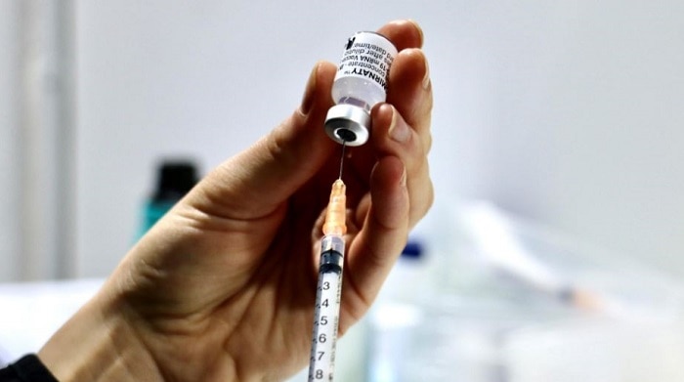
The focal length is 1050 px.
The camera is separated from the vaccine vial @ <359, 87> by 291 mm.
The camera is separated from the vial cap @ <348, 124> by 286 mm.
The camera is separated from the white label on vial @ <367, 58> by 292 mm.
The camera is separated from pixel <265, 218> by 349 mm.
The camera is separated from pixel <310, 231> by 362 mm.
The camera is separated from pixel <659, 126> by 437 mm.
